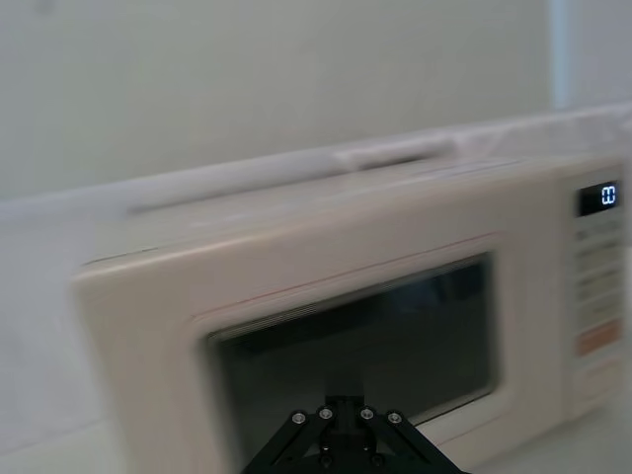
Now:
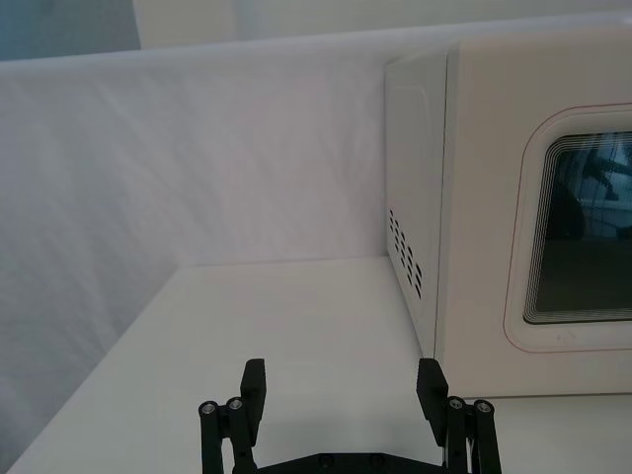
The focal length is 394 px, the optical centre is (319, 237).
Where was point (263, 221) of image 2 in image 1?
[14, 398]
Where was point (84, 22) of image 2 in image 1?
out of view
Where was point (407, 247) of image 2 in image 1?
hidden
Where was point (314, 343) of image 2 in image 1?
out of view
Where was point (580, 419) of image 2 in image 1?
out of view
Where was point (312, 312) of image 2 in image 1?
out of view
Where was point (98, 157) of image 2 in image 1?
out of view
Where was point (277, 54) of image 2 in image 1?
out of view
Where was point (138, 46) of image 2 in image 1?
out of view
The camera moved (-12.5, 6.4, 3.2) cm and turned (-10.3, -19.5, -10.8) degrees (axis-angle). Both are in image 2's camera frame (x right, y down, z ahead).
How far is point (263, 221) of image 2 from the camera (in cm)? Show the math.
Same point in image 1: (14, 398)
Lens distortion: small
Without the rotation = (14, 398) rotated by (10.3, 19.5, 10.8) degrees = (183, 264)
Shift in x = 183 - 263 = -80 px
Pixels from centre = 183 - 319 = -136 px
Depth = (focal length * move right - pixels from centre * move ahead) / shift = (394 * (-12.5) - (-136) * 3.2) / (-80) = (-4925 - (-435.2)) / (-80) = -4489.8 / (-80) = 56.1 cm
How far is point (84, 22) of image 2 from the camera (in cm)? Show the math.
Same point in image 1: out of view, so can't triangulate
Estimated depth: about 60.0 cm
